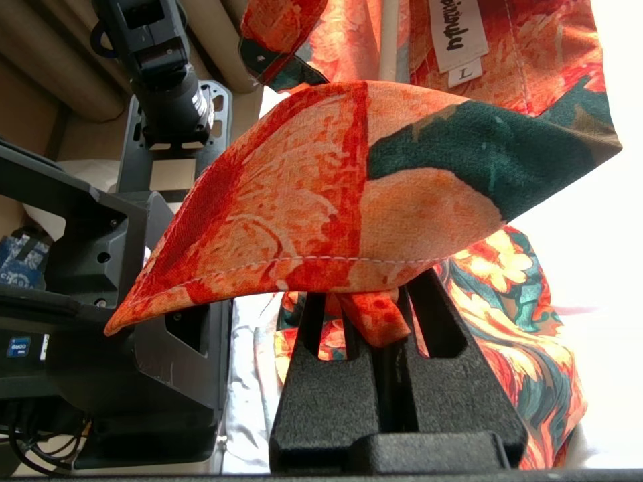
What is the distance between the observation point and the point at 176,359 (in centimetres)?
36.4

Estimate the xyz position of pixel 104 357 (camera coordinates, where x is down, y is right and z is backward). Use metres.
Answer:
(0.076, -0.142, -0.282)

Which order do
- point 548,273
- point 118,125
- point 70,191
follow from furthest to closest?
1. point 118,125
2. point 548,273
3. point 70,191

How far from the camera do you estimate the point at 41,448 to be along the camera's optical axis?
0.50m

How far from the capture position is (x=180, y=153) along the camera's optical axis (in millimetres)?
642

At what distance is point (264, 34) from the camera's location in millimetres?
250

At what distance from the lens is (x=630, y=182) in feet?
1.49

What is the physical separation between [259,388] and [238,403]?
0.114 ft

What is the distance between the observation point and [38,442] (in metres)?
0.50

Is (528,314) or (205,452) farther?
(205,452)

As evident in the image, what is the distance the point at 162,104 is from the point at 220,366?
35.3 cm

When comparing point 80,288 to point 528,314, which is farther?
point 528,314

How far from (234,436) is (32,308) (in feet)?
1.00

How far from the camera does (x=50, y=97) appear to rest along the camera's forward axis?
5.058 ft

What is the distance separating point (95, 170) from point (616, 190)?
4.915ft

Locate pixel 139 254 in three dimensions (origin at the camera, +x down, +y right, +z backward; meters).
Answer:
(0.010, -0.131, -0.310)

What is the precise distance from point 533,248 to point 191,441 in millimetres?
424

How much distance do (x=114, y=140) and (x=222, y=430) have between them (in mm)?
1405

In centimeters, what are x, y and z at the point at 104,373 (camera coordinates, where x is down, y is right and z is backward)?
(8.9, -14.5, -28.8)

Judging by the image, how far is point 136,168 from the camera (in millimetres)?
620

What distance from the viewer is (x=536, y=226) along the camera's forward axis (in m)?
0.46

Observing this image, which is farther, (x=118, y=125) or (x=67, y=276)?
(x=118, y=125)

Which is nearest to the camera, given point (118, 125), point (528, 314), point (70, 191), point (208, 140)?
point (70, 191)
